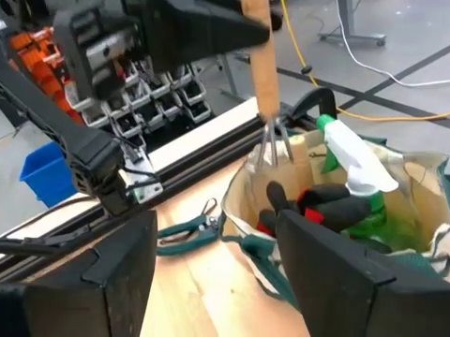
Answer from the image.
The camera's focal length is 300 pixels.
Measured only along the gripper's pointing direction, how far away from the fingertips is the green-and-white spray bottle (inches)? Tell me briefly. 4.6 in.
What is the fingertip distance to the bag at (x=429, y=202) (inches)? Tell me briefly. roughly 8.3 in
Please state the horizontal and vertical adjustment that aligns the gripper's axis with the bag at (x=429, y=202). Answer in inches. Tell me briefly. You'd move 6.9 in to the right and 1.9 in down.
